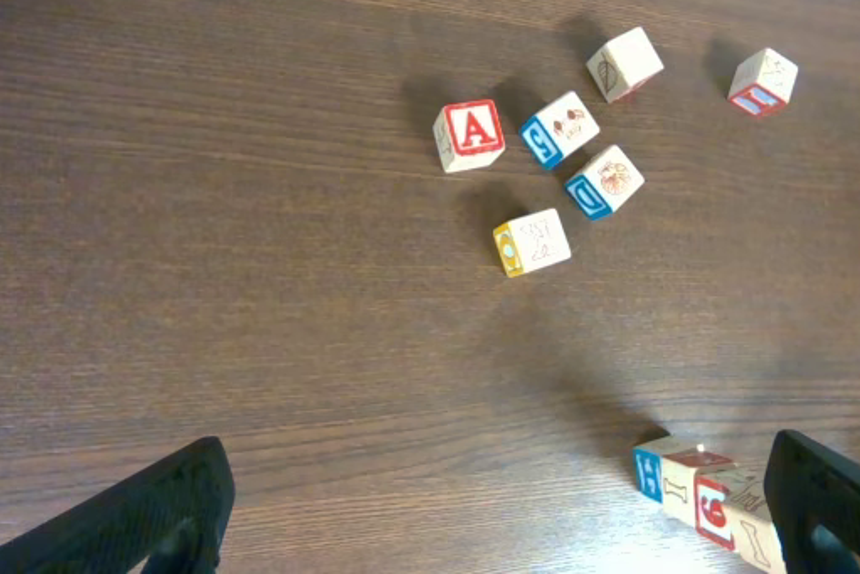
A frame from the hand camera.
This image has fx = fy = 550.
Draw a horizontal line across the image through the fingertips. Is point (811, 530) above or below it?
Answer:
below
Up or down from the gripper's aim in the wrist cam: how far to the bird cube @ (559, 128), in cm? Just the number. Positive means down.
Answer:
-0.6
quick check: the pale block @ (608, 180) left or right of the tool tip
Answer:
right
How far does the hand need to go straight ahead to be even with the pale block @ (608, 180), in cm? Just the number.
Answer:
24.8
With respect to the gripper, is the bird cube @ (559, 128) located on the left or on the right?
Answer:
right
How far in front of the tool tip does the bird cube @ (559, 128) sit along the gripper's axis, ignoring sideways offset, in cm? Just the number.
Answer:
25.6
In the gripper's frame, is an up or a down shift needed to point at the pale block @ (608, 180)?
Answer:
down
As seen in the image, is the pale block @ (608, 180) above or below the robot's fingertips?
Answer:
above
